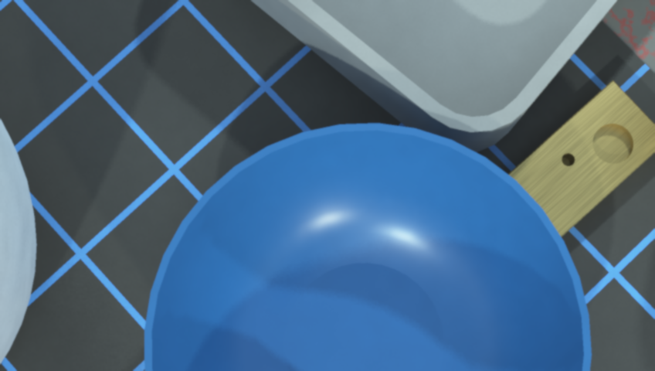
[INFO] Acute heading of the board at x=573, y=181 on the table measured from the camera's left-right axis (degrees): 42
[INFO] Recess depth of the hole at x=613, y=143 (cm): 0.5
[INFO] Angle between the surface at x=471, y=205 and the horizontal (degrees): 56
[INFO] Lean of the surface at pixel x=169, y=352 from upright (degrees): 24
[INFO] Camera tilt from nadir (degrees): 8
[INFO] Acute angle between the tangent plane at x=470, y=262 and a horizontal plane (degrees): 38
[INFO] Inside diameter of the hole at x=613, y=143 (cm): 1.8
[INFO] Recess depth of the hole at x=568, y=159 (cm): 1.1
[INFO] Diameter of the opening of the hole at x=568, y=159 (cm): 0.6
